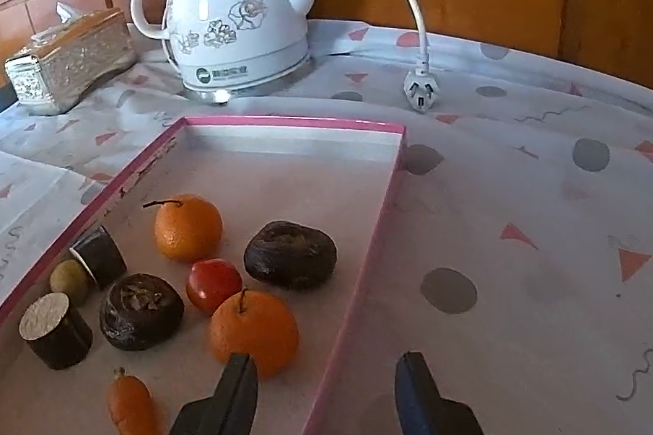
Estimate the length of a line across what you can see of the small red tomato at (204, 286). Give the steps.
Real size ≈ 2.9 cm
Edge pixels: (189, 299), (233, 265)
Size in the image = √((233 - 189)² + (299 - 265)²) = 56 px
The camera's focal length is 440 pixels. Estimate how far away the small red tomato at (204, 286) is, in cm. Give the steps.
Depth = focal length × real size / size in the image = 440 × 2.9 / 56 = 22.8 cm
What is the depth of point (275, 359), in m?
0.179
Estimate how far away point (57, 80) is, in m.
0.488
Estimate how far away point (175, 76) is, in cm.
51.7
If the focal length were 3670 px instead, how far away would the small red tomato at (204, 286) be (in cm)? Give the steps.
Depth = focal length × real size / size in the image = 3670 × 2.9 / 56 = 190.1 cm
